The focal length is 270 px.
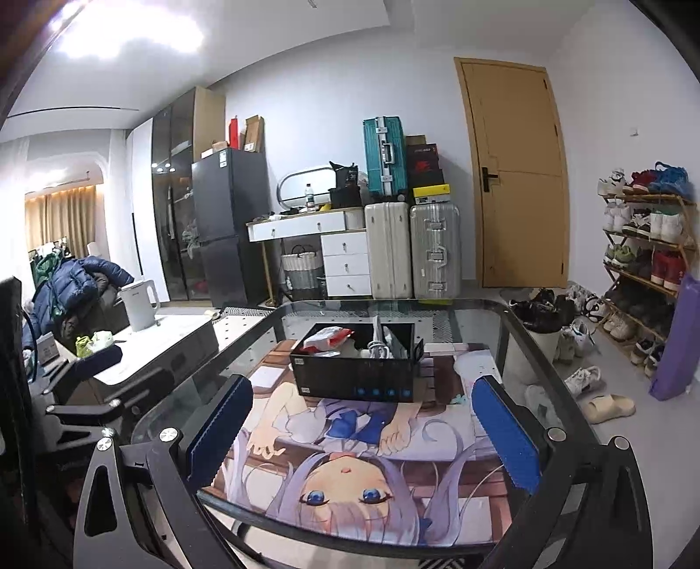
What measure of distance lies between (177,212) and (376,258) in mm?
2101

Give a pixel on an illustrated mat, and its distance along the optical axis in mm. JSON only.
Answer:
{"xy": [345, 442], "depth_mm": 295}

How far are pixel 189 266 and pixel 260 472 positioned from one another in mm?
2722

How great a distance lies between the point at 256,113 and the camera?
2077 mm

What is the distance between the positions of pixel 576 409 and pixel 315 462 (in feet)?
1.186

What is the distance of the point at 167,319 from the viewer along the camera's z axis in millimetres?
1066

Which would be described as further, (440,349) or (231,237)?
(231,237)

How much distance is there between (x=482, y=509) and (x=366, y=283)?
5.963 feet

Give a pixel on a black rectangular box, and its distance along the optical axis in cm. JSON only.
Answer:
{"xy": [355, 380], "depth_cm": 36.2}

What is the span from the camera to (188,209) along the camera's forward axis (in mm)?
2122

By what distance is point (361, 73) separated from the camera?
177.0 cm

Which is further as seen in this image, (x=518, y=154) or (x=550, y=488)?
(x=518, y=154)

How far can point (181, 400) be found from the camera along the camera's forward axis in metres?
0.375

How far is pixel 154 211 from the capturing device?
221.8 cm

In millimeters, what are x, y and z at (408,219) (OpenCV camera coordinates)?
(306, -560, 1735)

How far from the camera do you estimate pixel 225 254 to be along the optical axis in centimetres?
208.1

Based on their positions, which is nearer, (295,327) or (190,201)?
(295,327)

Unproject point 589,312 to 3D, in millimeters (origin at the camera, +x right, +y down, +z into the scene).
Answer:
(1531, 67, 1331)

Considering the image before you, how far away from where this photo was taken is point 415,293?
1878 mm
